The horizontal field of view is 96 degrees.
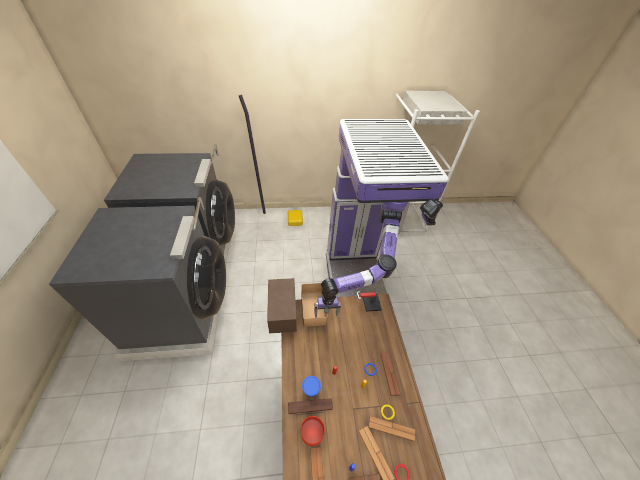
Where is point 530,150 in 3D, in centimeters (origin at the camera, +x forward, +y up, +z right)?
(349.4, 107.8, 253.6)

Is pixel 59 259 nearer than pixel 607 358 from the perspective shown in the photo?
Yes

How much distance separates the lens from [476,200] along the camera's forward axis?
396.0 centimetres

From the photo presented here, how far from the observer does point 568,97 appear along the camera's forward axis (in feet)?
10.036

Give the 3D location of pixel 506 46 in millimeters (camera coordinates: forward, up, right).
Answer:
(2646, 1766, 1702)

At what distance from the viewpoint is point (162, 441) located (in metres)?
1.967

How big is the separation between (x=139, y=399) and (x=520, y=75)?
14.350 feet

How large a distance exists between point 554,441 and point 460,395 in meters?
0.656

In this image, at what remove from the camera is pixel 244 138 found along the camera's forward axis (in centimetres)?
302.5

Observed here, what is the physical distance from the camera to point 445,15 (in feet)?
7.970

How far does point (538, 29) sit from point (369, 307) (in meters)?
2.908

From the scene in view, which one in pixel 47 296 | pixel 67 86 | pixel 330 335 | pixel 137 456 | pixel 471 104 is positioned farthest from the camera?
pixel 471 104

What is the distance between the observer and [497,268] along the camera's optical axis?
3.182m

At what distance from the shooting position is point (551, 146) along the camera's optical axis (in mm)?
3438

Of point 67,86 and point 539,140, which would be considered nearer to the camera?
point 67,86

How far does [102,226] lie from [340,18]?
2.407 m

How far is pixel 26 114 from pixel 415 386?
3189mm

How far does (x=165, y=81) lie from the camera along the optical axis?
257.2 centimetres

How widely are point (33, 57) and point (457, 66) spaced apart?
138.17 inches

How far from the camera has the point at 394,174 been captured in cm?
157.2

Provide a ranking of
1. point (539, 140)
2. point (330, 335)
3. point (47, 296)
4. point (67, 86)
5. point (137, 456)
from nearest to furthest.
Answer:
point (330, 335) → point (137, 456) → point (47, 296) → point (67, 86) → point (539, 140)

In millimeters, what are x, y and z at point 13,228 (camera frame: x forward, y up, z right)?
(1895, 75, -2003)

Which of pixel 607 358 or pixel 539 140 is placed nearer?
pixel 607 358
